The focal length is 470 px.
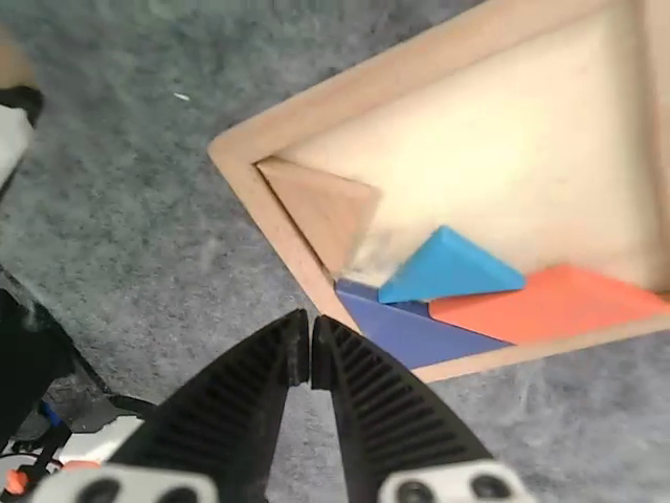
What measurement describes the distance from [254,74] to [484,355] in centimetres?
12.6

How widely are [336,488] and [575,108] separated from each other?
0.220 m

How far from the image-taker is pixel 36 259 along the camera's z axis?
177mm

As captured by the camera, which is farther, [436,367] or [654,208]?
[436,367]

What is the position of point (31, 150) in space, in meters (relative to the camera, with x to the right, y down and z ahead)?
(-0.099, -0.032, 0.149)

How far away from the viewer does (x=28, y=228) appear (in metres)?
0.169

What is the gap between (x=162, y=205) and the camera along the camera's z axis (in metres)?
0.158

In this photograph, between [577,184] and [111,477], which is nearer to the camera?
[111,477]

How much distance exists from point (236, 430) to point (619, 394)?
171 millimetres

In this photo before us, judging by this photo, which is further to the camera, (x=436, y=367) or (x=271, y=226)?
(x=436, y=367)

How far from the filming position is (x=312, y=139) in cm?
13.6

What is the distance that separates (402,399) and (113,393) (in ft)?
0.585

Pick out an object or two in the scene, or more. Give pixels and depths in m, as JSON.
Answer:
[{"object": "grey table", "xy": [126, 210], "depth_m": 0.161}, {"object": "light blue triangle", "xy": [450, 267], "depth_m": 0.156}, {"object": "square wooden tray", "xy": [345, 97], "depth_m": 0.125}, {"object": "plain wood triangle", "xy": [319, 204], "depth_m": 0.146}]

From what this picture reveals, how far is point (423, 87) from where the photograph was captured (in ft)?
0.410

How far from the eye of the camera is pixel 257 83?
131 mm

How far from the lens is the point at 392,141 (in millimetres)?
137

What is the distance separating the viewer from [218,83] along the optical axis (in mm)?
132

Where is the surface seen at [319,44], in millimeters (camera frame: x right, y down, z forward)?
(-6, -54, 124)
